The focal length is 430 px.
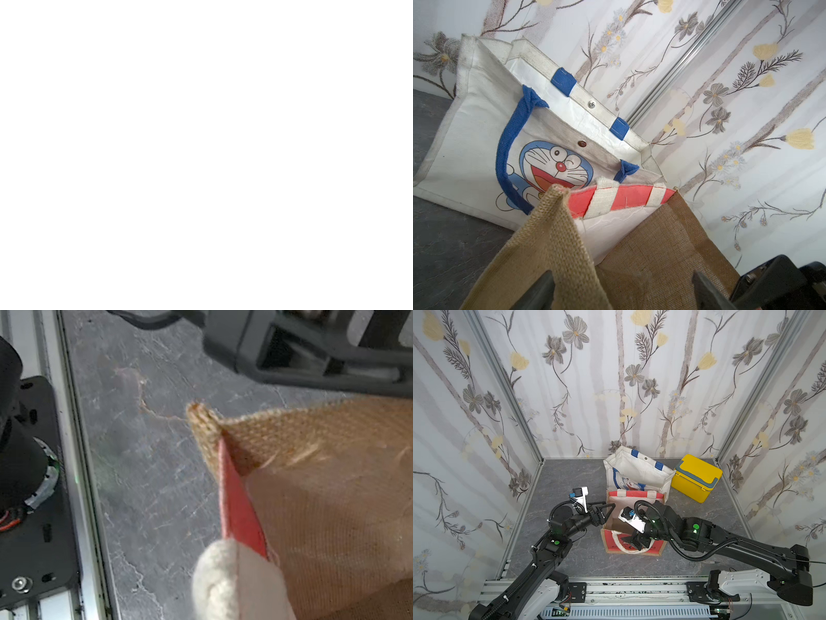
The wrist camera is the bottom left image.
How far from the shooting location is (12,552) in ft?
1.293

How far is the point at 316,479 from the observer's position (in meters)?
0.173

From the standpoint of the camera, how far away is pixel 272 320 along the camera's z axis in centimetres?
11.5

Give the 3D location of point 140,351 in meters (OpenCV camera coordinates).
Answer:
(-0.061, -0.108, 0.502)

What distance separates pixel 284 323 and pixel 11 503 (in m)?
0.332

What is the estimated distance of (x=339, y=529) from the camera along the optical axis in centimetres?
21.6

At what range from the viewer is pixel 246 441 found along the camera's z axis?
14.9 cm

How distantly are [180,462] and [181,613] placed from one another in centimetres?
13.1

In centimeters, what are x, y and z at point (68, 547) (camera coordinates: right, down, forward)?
(-10.4, 6.3, 38.9)

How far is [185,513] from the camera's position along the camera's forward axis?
39.8 cm

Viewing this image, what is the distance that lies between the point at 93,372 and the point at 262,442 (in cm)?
37.6

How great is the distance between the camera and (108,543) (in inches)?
15.70

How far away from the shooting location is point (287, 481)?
16.8 cm

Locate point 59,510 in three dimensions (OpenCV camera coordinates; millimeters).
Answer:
(-115, 37, 408)

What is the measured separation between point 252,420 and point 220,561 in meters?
0.049

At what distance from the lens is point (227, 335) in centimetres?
12.2

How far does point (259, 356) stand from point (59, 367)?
0.418 metres
